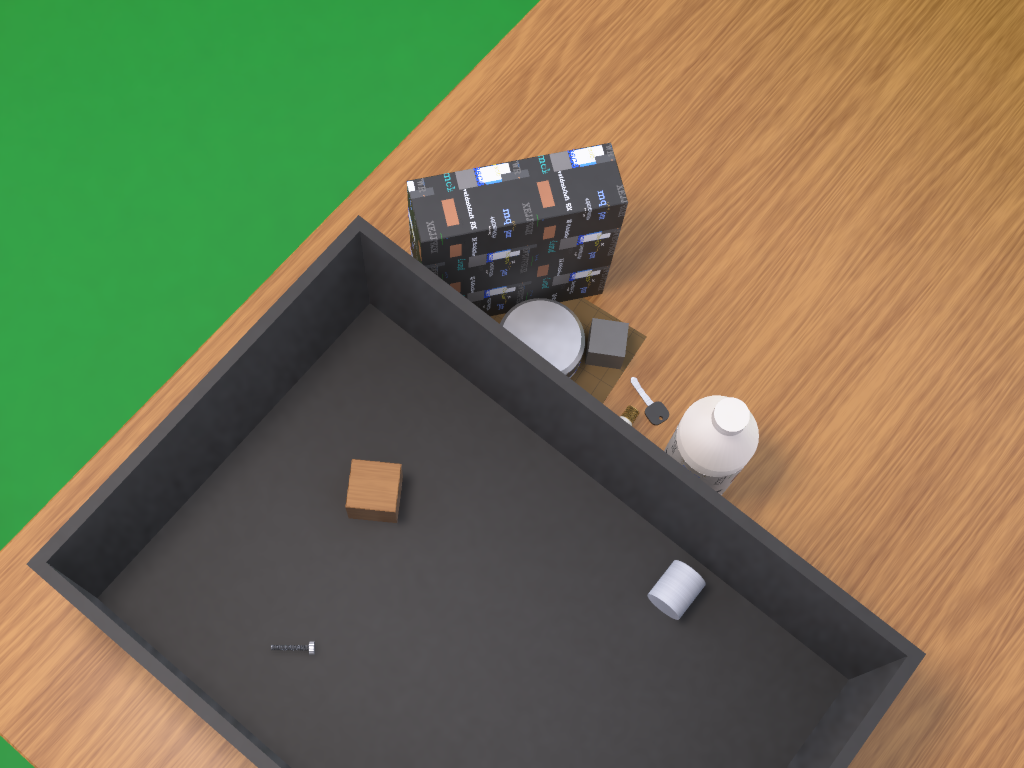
Operator: how wide the block located at (374,491) is? Use metres.
Robot: Close to 0.05 m.
Operator: How much jaw opening does the cylinder located at (676,589) require? Use metres.
Robot: I'd estimate 0.03 m.
